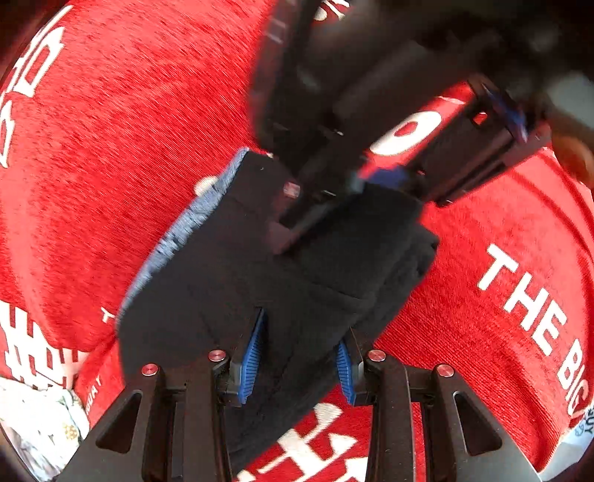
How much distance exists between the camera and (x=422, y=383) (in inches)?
2.43

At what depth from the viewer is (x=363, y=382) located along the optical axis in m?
0.069

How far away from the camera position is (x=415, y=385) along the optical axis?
0.061m

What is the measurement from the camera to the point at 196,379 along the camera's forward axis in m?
0.061

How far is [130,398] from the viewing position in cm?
4.7

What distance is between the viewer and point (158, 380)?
0.189 feet

